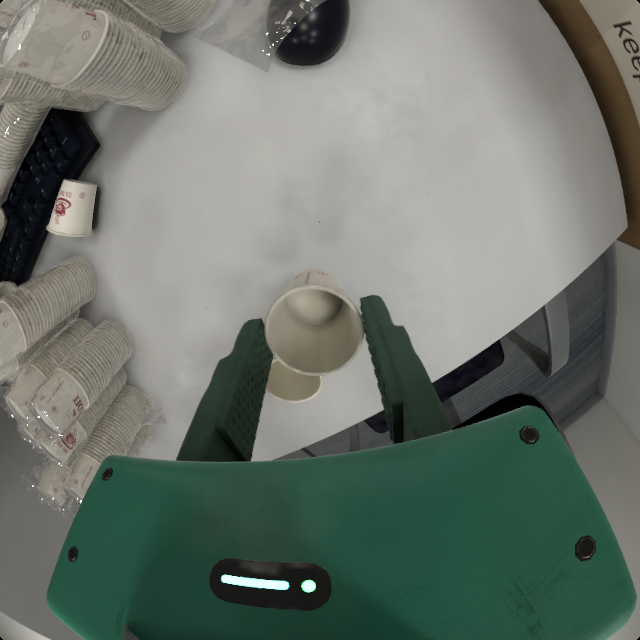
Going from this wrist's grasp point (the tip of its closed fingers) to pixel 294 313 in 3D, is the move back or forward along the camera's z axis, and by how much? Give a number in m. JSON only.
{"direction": "forward", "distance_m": 0.026}

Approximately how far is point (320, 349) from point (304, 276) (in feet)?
0.14

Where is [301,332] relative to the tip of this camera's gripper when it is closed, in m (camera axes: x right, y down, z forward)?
(-0.009, 0.009, 0.020)

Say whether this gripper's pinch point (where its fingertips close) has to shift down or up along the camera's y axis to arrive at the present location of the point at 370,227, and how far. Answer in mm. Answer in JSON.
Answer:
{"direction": "up", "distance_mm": 73}

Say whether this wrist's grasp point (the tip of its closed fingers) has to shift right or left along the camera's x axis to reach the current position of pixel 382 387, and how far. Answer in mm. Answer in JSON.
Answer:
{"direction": "right", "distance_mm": 23}

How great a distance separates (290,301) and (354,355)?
2.22 inches

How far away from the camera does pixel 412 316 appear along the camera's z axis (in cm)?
24.6

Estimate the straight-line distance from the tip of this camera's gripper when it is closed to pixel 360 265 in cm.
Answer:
9.5

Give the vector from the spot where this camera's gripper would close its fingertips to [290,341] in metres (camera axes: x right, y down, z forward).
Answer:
(-0.014, 0.014, 0.007)

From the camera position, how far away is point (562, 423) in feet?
5.17

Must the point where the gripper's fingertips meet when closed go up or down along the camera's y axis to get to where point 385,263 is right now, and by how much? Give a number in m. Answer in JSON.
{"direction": "up", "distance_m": 0.046}

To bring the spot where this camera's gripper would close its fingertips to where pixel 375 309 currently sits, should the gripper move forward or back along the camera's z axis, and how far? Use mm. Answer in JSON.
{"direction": "back", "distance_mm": 32}

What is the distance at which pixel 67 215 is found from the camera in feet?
0.49

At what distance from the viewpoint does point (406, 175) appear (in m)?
0.18

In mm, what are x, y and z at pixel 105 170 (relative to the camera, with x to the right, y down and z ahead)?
(-200, -140, 170)

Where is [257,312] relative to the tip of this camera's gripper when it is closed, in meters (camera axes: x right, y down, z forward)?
(-0.054, -0.005, 0.097)

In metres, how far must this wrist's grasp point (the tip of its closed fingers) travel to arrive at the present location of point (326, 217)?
0.10

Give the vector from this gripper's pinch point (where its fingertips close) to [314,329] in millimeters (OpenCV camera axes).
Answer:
(-1, 8, 26)

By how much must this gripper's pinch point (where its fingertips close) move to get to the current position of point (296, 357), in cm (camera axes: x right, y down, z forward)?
(-1.0, 2.2, 0.1)

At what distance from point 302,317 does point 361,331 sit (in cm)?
5.5
